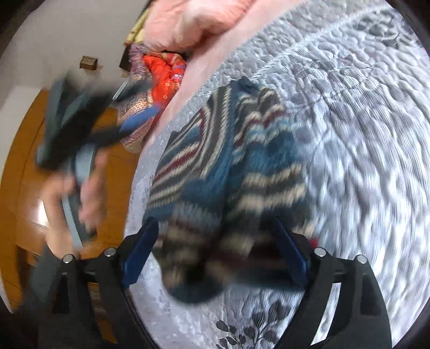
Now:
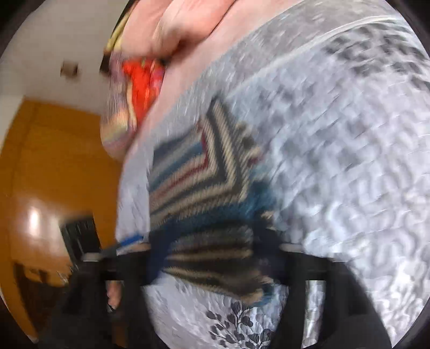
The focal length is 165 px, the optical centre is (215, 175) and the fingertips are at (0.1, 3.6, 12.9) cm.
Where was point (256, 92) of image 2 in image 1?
[288, 66]
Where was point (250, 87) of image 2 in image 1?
[281, 62]
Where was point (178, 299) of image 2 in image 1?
[183, 304]
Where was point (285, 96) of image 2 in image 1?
[320, 68]
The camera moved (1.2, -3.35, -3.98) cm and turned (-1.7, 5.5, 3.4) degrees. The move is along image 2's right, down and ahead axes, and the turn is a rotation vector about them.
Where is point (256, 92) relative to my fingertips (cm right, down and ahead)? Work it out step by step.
Same point in image 1: (288, 66)
Lens distortion: too large to triangulate
Depth ≈ 20.9 cm
Right of the camera ≈ 5.8 cm
Down from the camera ≈ -12.0 cm
From the fingertips = (right, down, depth) - fingertips = (5.8, -12.0, 20.9) - (0.1, 3.6, 12.9) = (5.7, -15.6, 8.0) cm
Between the fingers? no
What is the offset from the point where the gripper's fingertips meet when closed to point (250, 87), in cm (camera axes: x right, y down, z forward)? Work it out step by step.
Same point in image 1: (281, 62)
Lens distortion: too large to triangulate
Depth ≈ 22.0 cm
Right of the camera ≈ 5.3 cm
Down from the camera ≈ -13.5 cm
From the fingertips = (right, down, depth) - fingertips = (5.3, -13.5, 22.0) - (0.1, 3.6, 12.9) = (5.2, -17.1, 9.1) cm
Between the fingers? no
